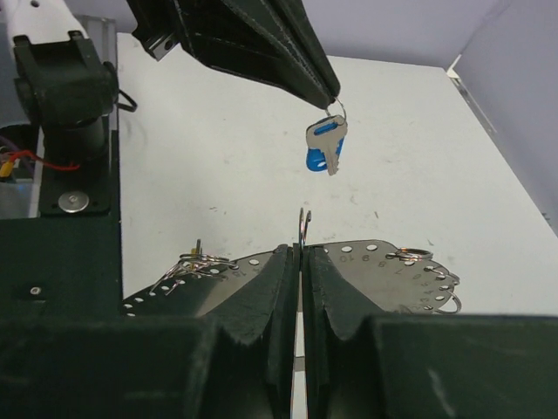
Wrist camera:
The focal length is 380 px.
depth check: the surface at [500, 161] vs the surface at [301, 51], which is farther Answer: the surface at [500, 161]
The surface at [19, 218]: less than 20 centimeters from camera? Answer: no
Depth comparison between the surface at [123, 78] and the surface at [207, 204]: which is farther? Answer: the surface at [123, 78]
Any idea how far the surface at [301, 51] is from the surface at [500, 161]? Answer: 69.4 centimeters
